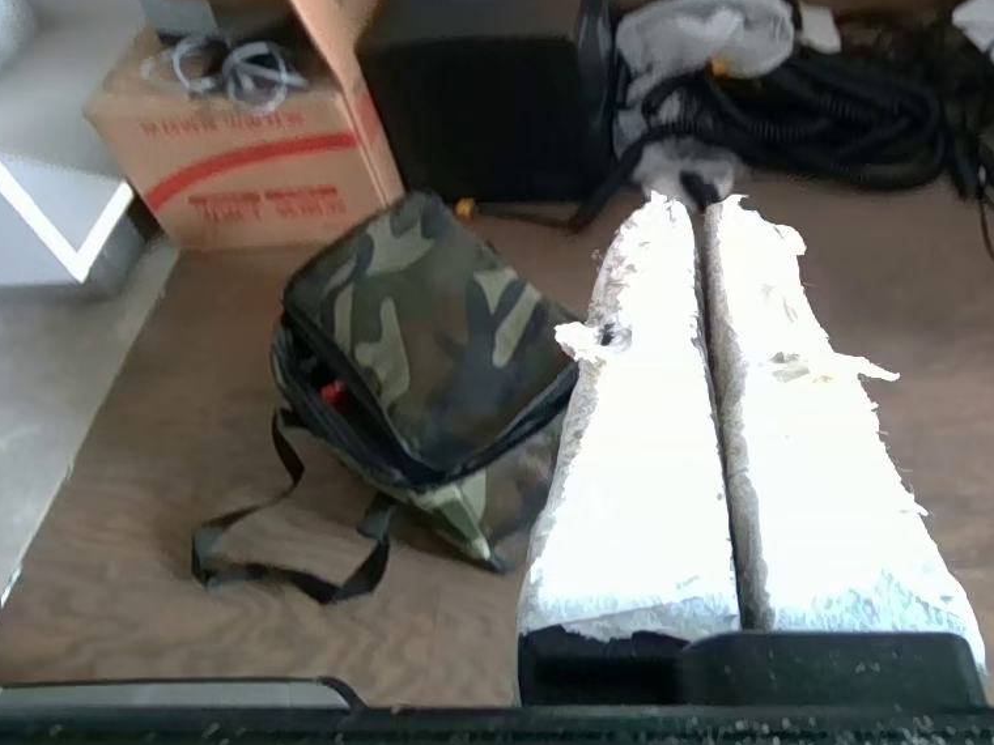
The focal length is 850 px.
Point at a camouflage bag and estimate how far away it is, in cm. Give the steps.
Pixel: (425, 371)
Edge pixels: (339, 600), (473, 234)
Size in pixels = √((473 - 339)² + (600 - 234)²) = 390 px
True size ≈ 35.0 cm
Depth = focal length × true size / size in pixels = 850 × 35.0 / 390 = 76.3 cm
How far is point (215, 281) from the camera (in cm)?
108.0
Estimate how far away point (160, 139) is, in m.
0.971
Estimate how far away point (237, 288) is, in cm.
106.6
